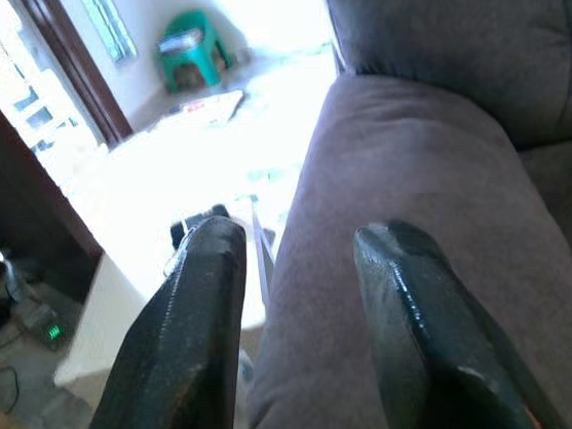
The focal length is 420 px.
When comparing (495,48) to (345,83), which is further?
(345,83)

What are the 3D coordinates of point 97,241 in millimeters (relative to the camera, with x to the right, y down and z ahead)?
(-410, 59, 893)

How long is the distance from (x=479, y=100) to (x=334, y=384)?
49.2 cm

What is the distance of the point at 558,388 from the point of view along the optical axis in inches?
9.63

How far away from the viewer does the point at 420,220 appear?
1.154 ft

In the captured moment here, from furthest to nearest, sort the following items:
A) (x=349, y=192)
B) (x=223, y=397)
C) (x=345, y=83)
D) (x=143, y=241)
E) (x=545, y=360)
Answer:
1. (x=143, y=241)
2. (x=345, y=83)
3. (x=349, y=192)
4. (x=545, y=360)
5. (x=223, y=397)

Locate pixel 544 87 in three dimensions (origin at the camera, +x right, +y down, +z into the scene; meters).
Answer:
(0.350, -0.172, 0.571)

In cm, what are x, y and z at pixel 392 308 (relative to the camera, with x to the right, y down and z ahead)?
(1.9, 1.6, 7.4)

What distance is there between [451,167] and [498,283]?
0.523 feet

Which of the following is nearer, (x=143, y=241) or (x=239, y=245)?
(x=239, y=245)

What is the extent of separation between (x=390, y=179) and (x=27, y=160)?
73.6cm

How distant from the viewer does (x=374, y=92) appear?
0.602 meters

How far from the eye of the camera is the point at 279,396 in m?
0.271

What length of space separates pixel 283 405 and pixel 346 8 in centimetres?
55.8

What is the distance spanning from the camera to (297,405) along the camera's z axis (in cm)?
25.9

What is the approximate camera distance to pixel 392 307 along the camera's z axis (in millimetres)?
74

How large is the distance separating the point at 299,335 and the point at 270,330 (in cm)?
3.8

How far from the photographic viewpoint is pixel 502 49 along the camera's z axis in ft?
1.844

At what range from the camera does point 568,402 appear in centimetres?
24.0

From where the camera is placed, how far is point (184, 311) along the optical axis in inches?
2.46

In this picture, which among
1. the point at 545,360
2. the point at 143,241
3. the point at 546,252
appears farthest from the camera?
the point at 143,241

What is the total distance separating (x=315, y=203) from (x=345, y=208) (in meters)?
0.044

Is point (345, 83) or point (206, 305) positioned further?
point (345, 83)
